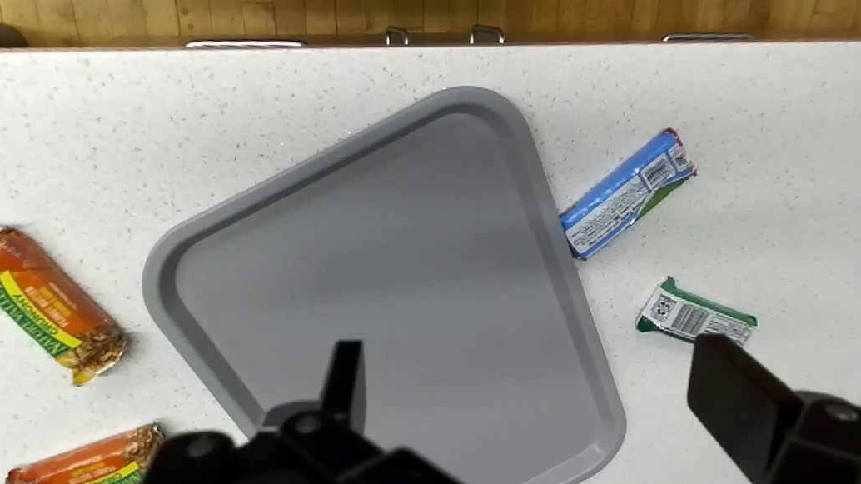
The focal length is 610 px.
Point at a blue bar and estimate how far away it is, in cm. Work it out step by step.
Position in the image: (624, 196)
Opposite edges: (566, 240), (685, 147)
Apparent span = sqrt((685 - 566)**2 + (240 - 147)**2) = 151 px
Actual span ~ 11.6 cm
Depth = focal length * actual span / apparent span = 610 * 11.6 / 151 = 46.9 cm
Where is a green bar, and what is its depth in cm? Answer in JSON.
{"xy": [696, 314], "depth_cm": 55.5}
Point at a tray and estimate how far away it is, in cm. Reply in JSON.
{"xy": [391, 291], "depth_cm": 49.0}
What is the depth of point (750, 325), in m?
0.58
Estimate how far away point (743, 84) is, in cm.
48.6
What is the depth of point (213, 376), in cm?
46.8
